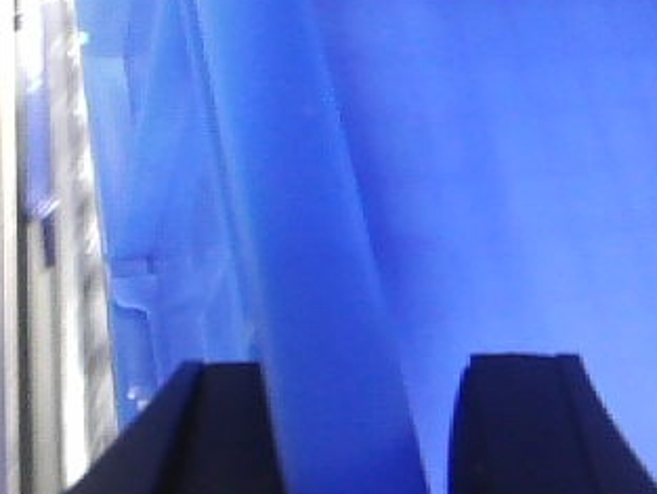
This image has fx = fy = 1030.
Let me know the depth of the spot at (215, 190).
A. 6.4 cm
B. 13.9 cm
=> B
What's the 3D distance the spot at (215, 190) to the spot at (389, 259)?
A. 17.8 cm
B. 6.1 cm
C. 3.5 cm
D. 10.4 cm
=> A
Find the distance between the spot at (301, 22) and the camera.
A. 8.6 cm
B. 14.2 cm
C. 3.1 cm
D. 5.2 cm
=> B
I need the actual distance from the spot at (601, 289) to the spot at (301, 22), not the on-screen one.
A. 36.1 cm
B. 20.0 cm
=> B
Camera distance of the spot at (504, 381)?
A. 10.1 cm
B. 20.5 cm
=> A
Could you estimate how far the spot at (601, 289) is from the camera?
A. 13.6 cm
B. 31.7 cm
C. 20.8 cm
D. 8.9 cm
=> B
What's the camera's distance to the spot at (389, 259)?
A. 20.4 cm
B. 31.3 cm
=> B
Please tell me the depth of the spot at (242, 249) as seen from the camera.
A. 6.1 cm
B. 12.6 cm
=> B
